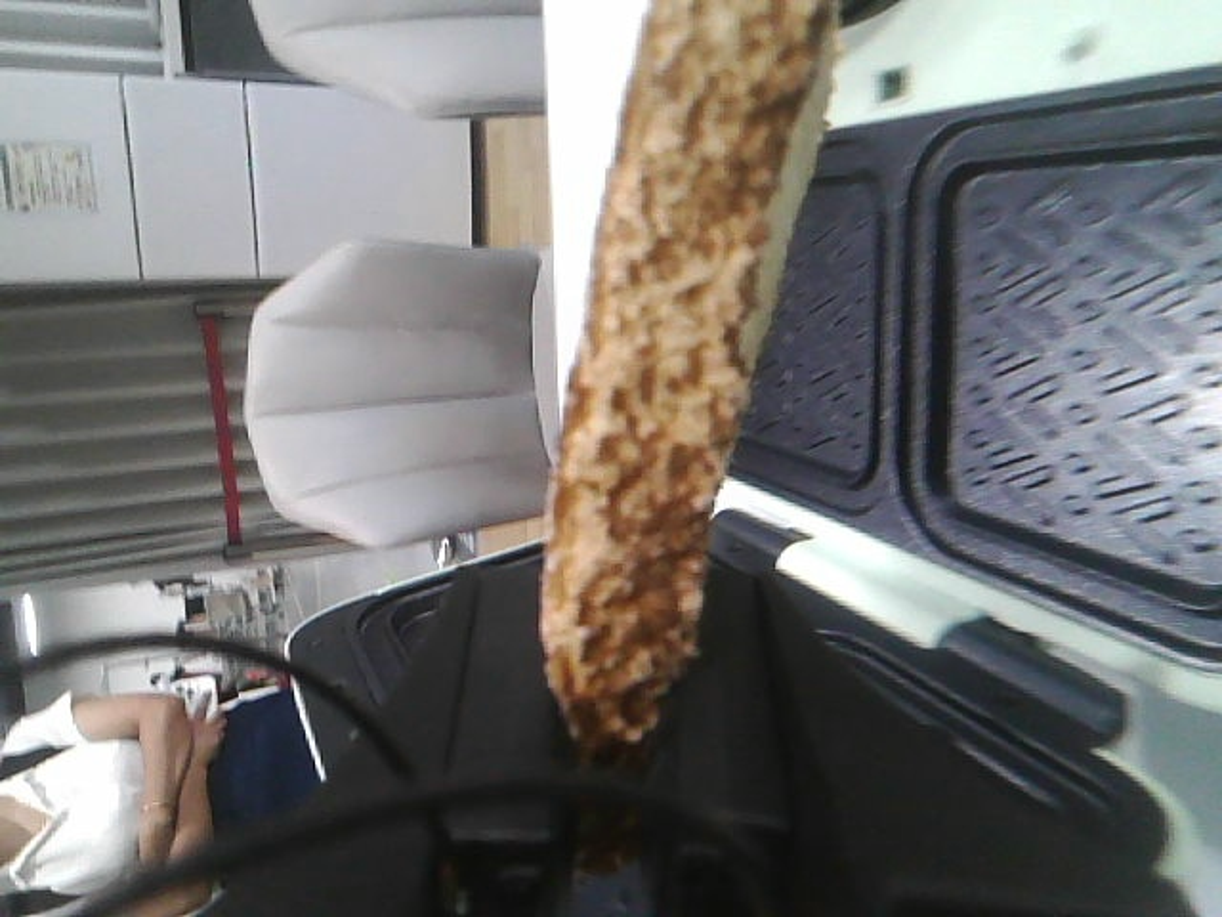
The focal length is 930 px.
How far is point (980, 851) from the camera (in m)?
0.069
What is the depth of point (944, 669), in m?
0.260
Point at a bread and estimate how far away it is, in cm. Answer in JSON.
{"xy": [732, 81], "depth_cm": 7.4}
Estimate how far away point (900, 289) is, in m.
0.299
